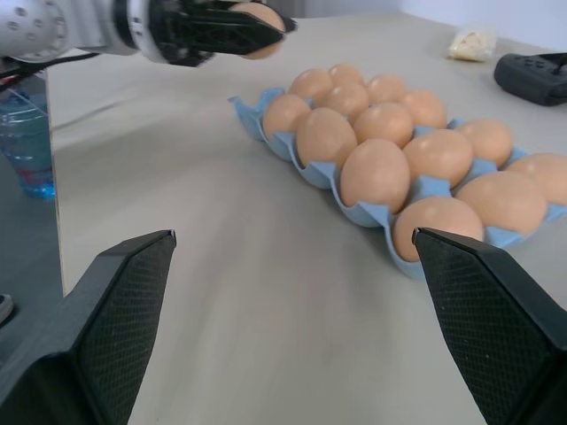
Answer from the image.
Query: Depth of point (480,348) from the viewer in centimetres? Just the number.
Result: 7.1
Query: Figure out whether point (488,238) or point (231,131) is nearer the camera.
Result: point (488,238)
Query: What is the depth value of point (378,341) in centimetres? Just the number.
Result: 17.1
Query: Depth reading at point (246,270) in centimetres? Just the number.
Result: 20.5
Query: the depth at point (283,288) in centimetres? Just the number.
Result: 19.7
